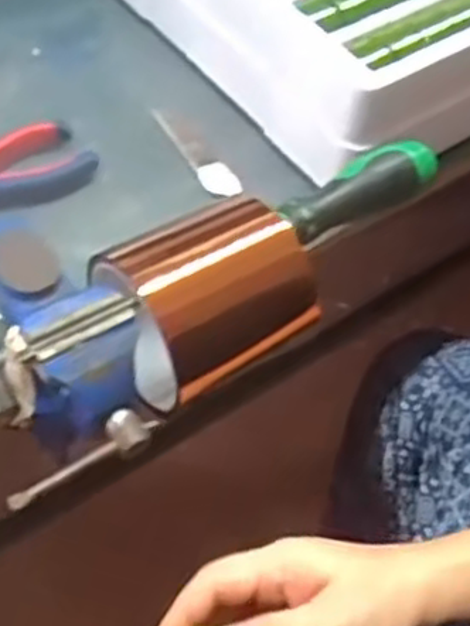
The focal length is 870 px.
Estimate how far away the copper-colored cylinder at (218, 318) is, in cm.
45.5
